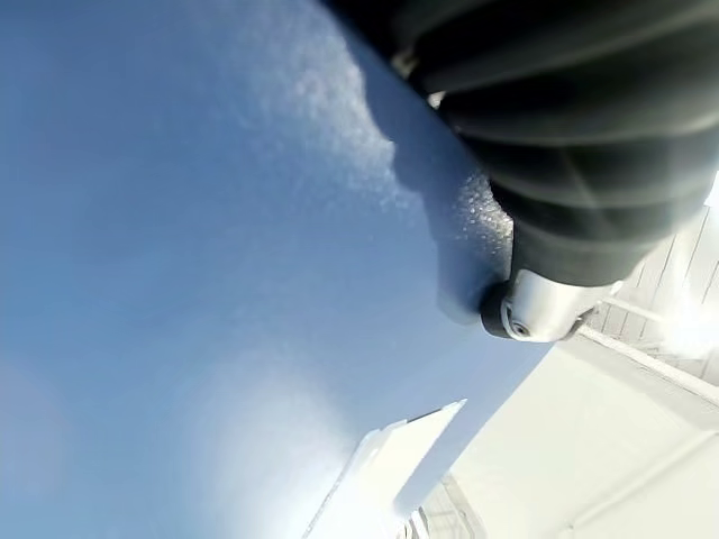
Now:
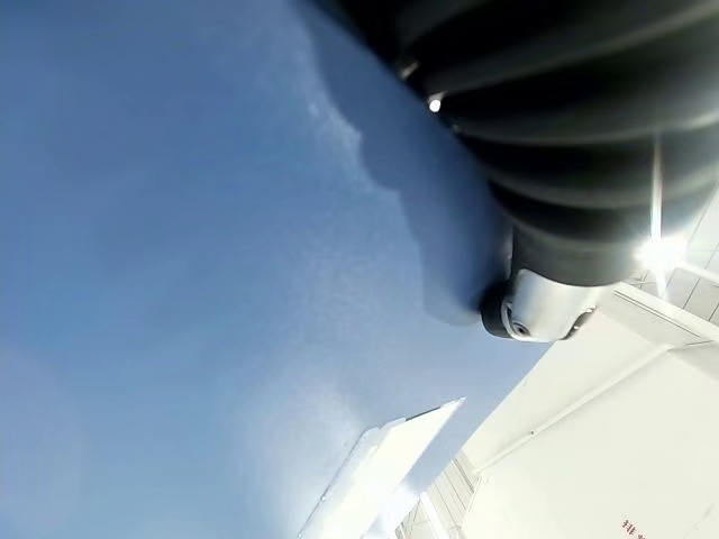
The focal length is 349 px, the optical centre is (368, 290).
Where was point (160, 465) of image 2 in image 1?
out of view
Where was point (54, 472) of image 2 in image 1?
out of view
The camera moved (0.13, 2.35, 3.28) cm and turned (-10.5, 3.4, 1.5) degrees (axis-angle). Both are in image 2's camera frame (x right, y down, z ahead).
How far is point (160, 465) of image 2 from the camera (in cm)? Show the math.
Match in image 1: out of view, so can't triangulate
Estimated depth ≈ 7.9 cm
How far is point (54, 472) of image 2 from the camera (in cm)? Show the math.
Match in image 1: out of view, so can't triangulate
Estimated depth ≈ 6.4 cm
